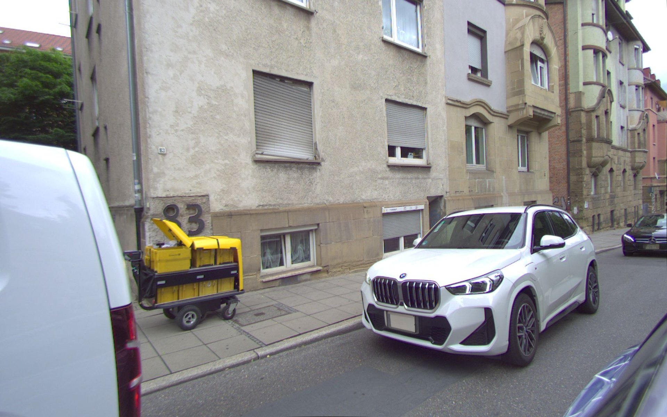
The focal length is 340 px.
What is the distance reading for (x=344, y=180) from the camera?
322 inches

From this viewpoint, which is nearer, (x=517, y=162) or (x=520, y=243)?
(x=520, y=243)

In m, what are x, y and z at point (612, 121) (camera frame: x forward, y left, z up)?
(24.26, -19.98, 5.65)

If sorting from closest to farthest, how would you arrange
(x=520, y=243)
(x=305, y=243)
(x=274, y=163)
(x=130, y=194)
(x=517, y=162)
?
(x=130, y=194), (x=520, y=243), (x=274, y=163), (x=305, y=243), (x=517, y=162)

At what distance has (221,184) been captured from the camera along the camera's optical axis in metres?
6.28

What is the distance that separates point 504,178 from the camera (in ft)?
44.2

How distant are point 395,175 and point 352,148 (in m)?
1.66

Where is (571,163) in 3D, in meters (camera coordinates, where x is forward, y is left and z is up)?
(20.04, -14.10, 2.30)

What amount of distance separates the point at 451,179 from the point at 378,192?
3.46 meters

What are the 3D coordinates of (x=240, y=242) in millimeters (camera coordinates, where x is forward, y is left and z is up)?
(5249, 1341, -562)

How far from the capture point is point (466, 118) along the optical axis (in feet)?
44.3

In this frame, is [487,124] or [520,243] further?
[487,124]

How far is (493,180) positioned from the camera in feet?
42.3

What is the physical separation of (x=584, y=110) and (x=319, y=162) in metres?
19.2

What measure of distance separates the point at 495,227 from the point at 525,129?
37.4ft

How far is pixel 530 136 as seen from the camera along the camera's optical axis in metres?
15.5

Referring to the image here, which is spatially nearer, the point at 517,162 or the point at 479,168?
the point at 479,168

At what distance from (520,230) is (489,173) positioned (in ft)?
28.9

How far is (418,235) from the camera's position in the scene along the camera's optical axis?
5.41 metres

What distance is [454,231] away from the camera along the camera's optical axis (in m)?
5.72

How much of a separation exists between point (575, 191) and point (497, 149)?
10515 millimetres

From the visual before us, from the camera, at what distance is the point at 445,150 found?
10863 millimetres

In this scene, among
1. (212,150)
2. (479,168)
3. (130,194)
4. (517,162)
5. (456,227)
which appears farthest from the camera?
(517,162)
